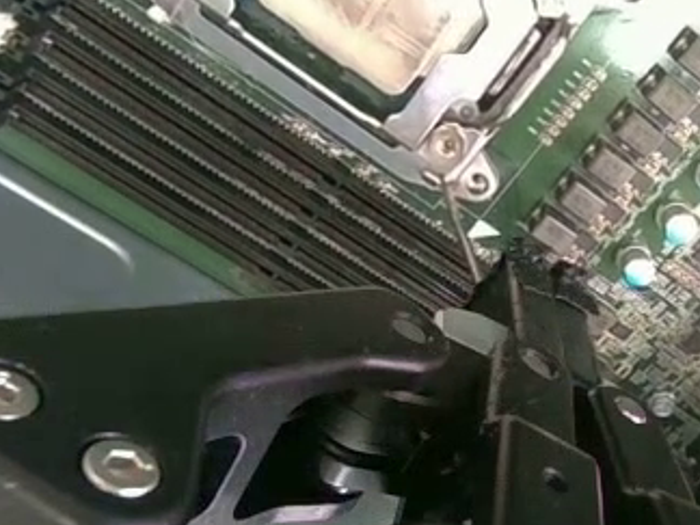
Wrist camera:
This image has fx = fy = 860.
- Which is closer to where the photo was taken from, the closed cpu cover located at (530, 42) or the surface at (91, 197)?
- The closed cpu cover located at (530, 42).
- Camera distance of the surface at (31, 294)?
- 22.5 cm.
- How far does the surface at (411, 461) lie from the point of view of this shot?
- 10.9 cm.
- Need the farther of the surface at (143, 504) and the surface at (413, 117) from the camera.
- The surface at (413, 117).
